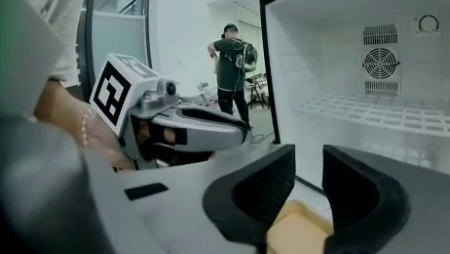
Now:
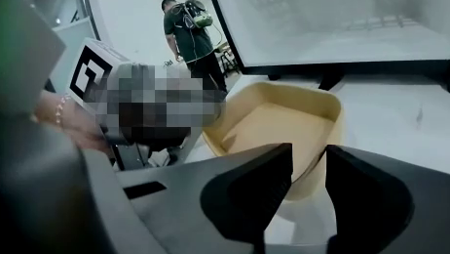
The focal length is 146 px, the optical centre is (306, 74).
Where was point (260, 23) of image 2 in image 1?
[306, 134]
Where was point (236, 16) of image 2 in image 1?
[289, 133]
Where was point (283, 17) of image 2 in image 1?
[325, 122]
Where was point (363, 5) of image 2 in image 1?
[395, 136]
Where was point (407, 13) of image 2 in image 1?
[428, 154]
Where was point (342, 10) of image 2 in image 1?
[376, 134]
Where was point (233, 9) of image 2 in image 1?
[288, 128]
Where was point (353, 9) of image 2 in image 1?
[385, 136]
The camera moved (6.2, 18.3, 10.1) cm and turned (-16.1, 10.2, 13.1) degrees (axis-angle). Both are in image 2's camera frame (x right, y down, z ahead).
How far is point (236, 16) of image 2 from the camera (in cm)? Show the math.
In image 1: (289, 133)
Lens distortion: too large to triangulate
Depth ~ 27.8 cm
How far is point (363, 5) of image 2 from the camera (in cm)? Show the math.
In image 1: (395, 136)
Lens distortion: too large to triangulate
Depth ~ 33.1 cm
